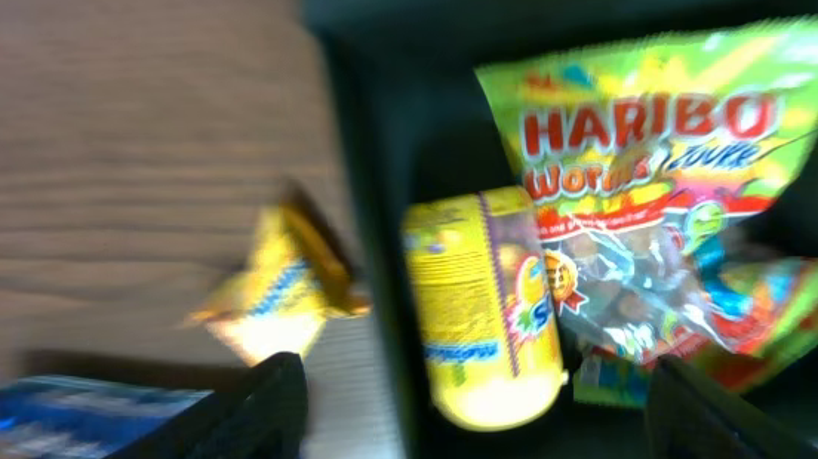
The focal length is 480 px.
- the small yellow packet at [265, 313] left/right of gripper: Left.
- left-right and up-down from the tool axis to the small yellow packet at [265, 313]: 8.6 cm to the left, 5.5 cm down.
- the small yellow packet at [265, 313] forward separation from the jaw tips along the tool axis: 9.0 cm.
